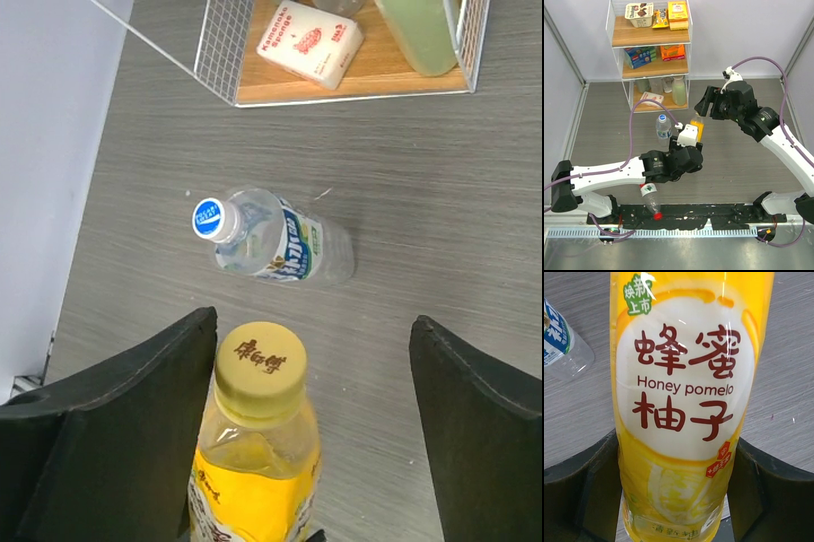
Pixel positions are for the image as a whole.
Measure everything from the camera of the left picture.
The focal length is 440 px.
Determine the left-right offset of the pale green bottle located at column 419, row 34 from the fingertips. Give it in inches. Answer: 3.5 inches right
Robot, how far forward along the tool axis is the white packet located at column 306, row 43 from your fingertips? Give it in inches. Answer: ~16.4 inches
How far apart sideways are the gripper tips and the white packet located at column 306, row 43, and in what direction? Give it in inches. Answer: 0.5 inches left
if the hand moves 30 inches straight ahead, does it still fall short of the pale green bottle located at column 419, row 34
Answer yes or no. Answer: no
